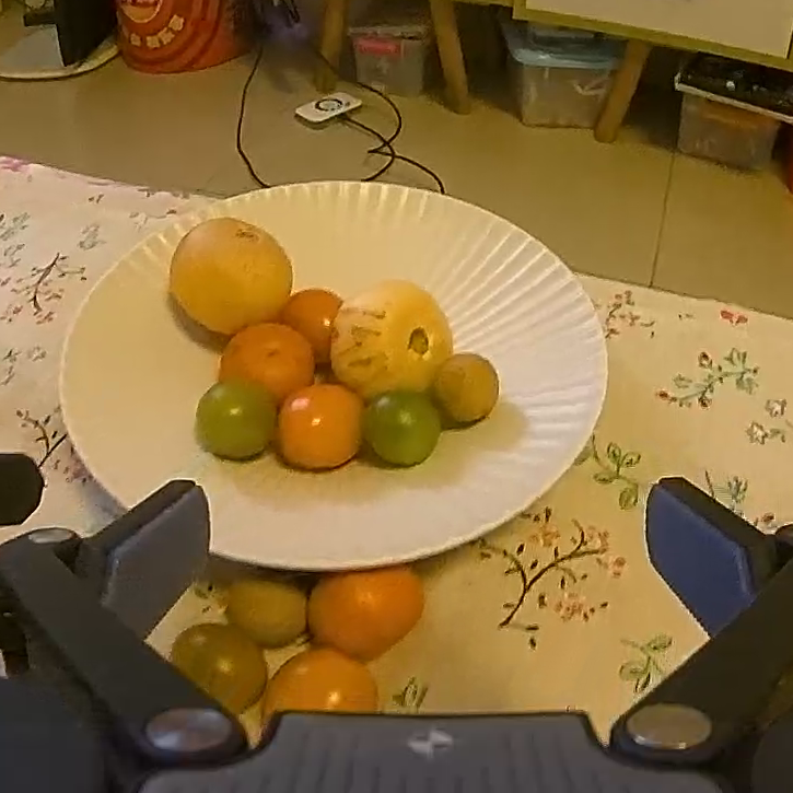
Q: The small brown fruit at pixel x=466, y=386: how wide (centimetres)? Answer in a sentence.
A: In reality, the small brown fruit at pixel x=466, y=386 is 2.6 centimetres wide.
Q: Please report the distance between the lens and the plate at pixel x=129, y=389. Use centimetres. Answer in a sentence.
A: Relative to the camera, the plate at pixel x=129, y=389 sits at a depth of 30.1 centimetres.
Q: Which of these is closer to the viewer: the dark green fruit at pixel x=218, y=665 or the small brown fruit at pixel x=466, y=386? Answer in a sentence.
A: The nearer to the camera, of the dark green fruit at pixel x=218, y=665 and the small brown fruit at pixel x=466, y=386, is the dark green fruit.
Q: check: width of the pale yellow fruit at pixel x=389, y=339 < 7 centimetres?
A: Yes.
Q: Estimate depth: the pale yellow fruit at pixel x=389, y=339. Use centimetres. Answer in a sentence.
A: The estimated depth of the pale yellow fruit at pixel x=389, y=339 from the camera is 30.5 centimetres.
Q: width of the large yellow fruit at pixel x=230, y=277 (centimetres)? Answer in a sentence.
A: The true width of the large yellow fruit at pixel x=230, y=277 is 5.2 centimetres.
